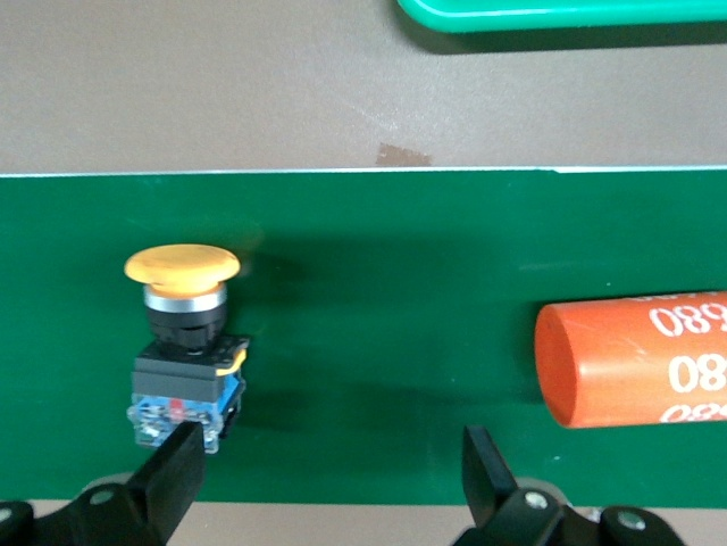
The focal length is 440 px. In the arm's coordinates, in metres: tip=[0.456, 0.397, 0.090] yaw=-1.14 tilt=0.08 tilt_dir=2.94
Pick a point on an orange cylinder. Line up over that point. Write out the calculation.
Orange cylinder: pixel (629, 361)
Spot straight below the gripper: (344, 399)
Gap right in the picture ≈ 0.103 m
Gap up in the picture ≈ 0.030 m
Picture right, in the arm's axes = (cos(yaw), sin(yaw)) = (cos(-1.14), sin(-1.14)) = (0.418, -0.909)
Picture up, in the arm's axes = (-sin(yaw), cos(yaw)) = (0.909, 0.418)
Move = gap right * picture right + gap up * picture up = 0.103 * (0.418, -0.909) + 0.030 * (0.909, 0.418) = (0.070, -0.081) m
Goal = tip + move = (0.456, 0.397) + (0.070, -0.081) = (0.526, 0.316) m
Length of the move = sqrt(0.070^2 + (-0.081)^2) = 0.107 m
Lined up before moving (within 0.02 m)? 0.107 >= 0.02, so no
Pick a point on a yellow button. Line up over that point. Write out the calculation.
Yellow button: pixel (180, 272)
Spot straight below the gripper: (344, 399)
Gap right in the picture ≈ -0.056 m
Gap up in the picture ≈ 0.061 m
Picture right, in the arm's axes = (cos(yaw), sin(yaw)) = (cos(-1.14), sin(-1.14)) = (0.418, -0.909)
Picture up, in the arm's axes = (-sin(yaw), cos(yaw)) = (0.909, 0.418)
Move = gap right * picture right + gap up * picture up = -0.056 * (0.418, -0.909) + 0.061 * (0.909, 0.418) = (0.032, 0.076) m
Goal = tip + move = (0.456, 0.397) + (0.032, 0.076) = (0.488, 0.473) m
Length of the move = sqrt(0.032^2 + 0.076^2) = 0.082 m
Lined up before moving (within 0.02 m)? 0.082 >= 0.02, so no
